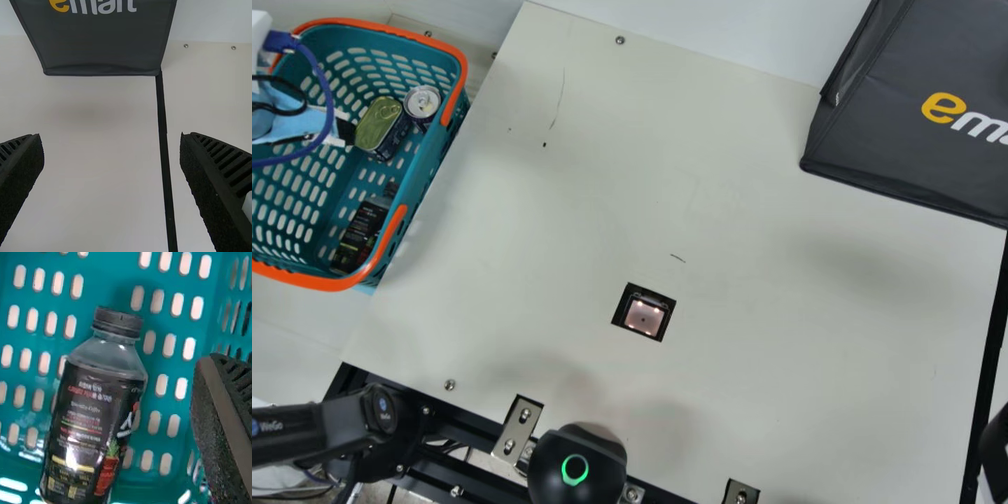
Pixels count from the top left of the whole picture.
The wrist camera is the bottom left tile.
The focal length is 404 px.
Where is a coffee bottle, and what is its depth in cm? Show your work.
Pixel: (90, 433)
Edges: (54, 401), (133, 423)
Size in pixels = √((133 − 54)² + (423 − 401)²) = 82 px
True size ≈ 6.3 cm
Distance = focal length × true size / size in pixels = 404 × 6.3 / 82 = 31.0 cm
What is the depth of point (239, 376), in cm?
10.8
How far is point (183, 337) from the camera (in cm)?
36.4
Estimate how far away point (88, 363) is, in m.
0.305
